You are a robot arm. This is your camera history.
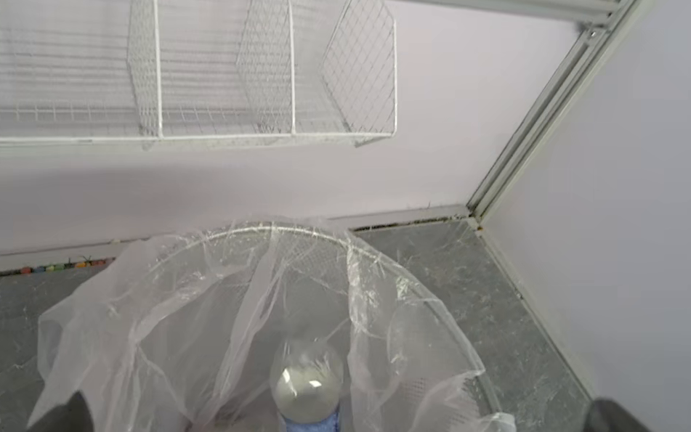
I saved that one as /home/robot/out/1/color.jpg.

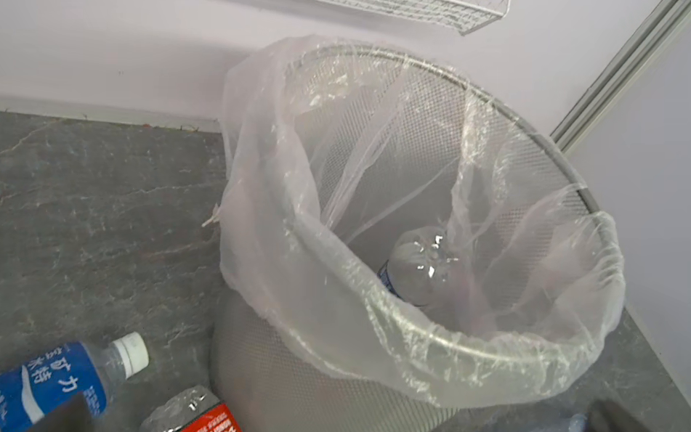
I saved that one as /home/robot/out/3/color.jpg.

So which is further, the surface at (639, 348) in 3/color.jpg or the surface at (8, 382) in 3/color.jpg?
the surface at (639, 348) in 3/color.jpg

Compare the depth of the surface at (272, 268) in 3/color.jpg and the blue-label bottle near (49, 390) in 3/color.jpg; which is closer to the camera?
the surface at (272, 268) in 3/color.jpg

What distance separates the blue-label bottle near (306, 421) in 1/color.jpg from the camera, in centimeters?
approx. 40.4 centimeters

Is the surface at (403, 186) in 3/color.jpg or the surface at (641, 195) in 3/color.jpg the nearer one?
the surface at (403, 186) in 3/color.jpg

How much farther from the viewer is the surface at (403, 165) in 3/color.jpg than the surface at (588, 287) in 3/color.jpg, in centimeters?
approx. 14.7 centimeters

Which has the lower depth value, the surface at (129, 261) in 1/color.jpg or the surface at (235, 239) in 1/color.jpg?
the surface at (129, 261) in 1/color.jpg

